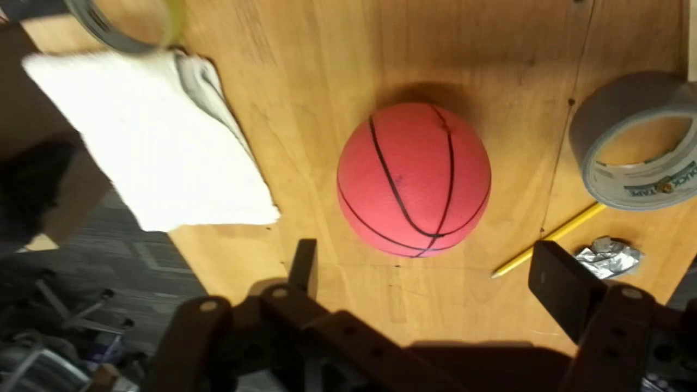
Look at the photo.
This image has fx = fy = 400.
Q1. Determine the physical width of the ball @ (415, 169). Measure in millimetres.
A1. Roughly 103mm.

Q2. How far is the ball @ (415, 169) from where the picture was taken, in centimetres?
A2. Roughly 25cm.

